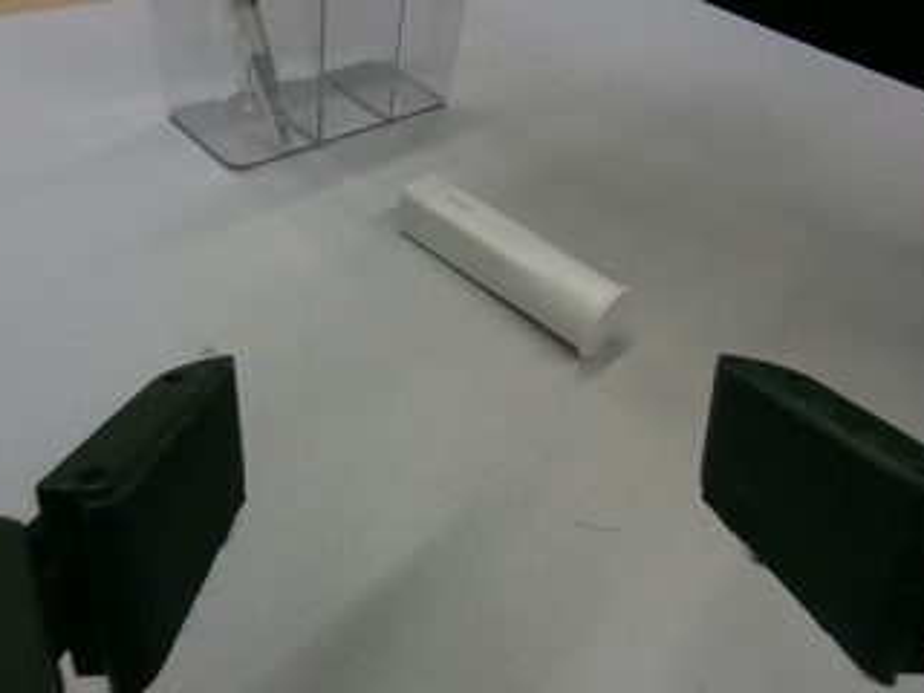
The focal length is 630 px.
Give an estimate of the overall length of the white cylindrical tube. A rough figure will do. Answer: roughly 89 millimeters
In this picture, how far from the camera is the white cylindrical tube? A rough figure will do. Answer: roughly 216 millimeters
How far should the jaws open to grab the white cylindrical tube? A rough figure will do. Answer: roughly 25 millimeters
